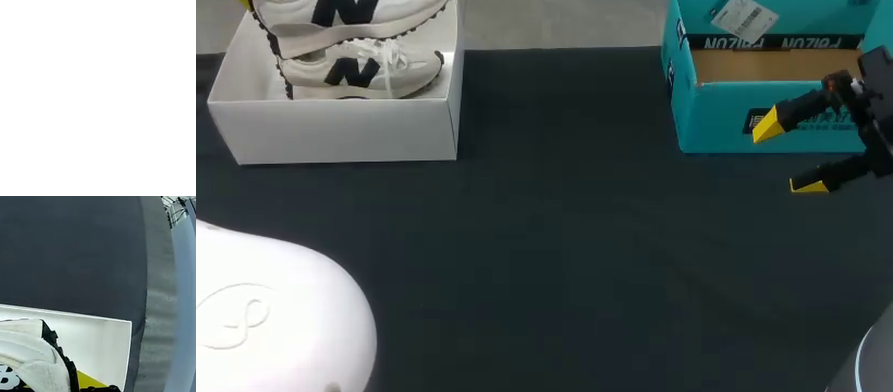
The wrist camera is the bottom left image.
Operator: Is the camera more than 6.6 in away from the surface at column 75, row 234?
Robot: yes
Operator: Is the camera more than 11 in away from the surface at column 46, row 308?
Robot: yes
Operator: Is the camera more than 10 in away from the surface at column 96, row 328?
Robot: yes
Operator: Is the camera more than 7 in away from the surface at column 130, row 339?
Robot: yes
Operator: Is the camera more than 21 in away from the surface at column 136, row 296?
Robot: no
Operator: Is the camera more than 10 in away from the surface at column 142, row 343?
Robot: yes
